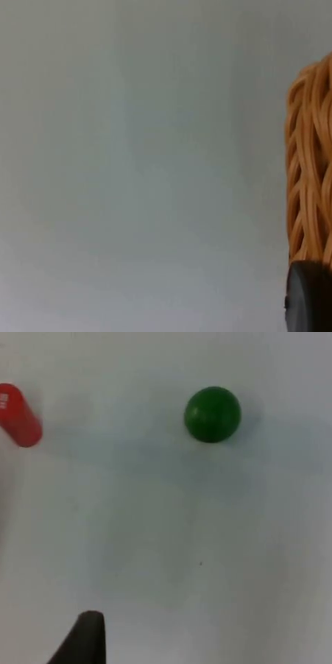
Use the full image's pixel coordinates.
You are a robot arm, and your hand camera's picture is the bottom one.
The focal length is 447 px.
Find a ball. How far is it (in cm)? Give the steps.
Location: (212, 414)
Edges: (184, 414), (240, 414)
Apparent size = 240 - 184 = 56 px
Physical size: about 4.4 cm
Depth = focal length * physical size / apparent size = 447 * 4.4 / 56 = 35.1 cm
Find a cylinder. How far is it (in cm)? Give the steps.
Location: (12, 415)
Edges: (0, 426), (27, 404)
Apparent size = sqrt((27 - 0)^2 + (426 - 404)^2) = 35 px
Physical size: about 2.6 cm
Depth = focal length * physical size / apparent size = 447 * 2.6 / 35 = 33.2 cm
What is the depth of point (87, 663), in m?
0.087
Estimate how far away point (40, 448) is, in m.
0.390
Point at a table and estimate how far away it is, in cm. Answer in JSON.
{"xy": [146, 553], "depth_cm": 36.6}
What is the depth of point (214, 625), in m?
0.351
